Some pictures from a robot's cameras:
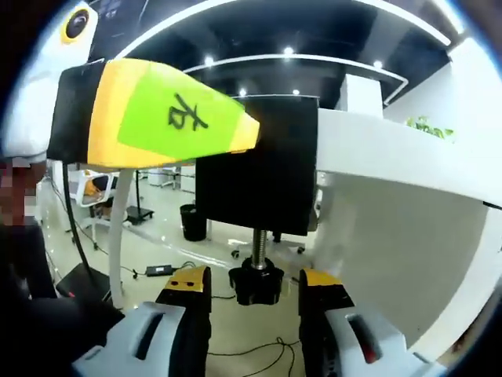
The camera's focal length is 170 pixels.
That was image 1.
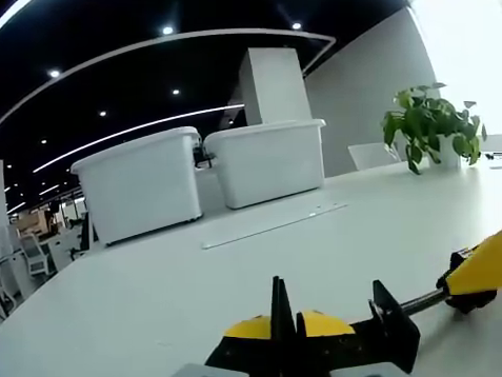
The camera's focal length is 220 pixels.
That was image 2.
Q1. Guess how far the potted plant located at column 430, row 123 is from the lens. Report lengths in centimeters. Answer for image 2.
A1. 51.0 centimeters

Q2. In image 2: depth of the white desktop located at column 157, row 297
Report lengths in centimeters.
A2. 21.6 centimeters

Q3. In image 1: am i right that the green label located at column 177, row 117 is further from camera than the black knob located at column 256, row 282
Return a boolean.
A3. False

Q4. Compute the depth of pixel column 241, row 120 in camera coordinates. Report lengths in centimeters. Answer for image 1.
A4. 4.7 centimeters

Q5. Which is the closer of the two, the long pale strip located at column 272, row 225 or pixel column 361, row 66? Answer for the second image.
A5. The long pale strip located at column 272, row 225

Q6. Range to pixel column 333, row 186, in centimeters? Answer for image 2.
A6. 70.4 centimeters

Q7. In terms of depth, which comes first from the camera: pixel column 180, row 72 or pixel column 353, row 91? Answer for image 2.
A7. Pixel column 353, row 91

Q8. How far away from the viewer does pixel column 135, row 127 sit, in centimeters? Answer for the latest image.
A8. 457.5 centimeters

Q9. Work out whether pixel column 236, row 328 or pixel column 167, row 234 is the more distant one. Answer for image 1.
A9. Pixel column 167, row 234

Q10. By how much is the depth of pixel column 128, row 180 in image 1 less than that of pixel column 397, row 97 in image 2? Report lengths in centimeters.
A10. 17.0 centimeters

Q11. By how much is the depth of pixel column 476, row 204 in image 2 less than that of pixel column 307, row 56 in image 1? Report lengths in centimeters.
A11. 195.0 centimeters

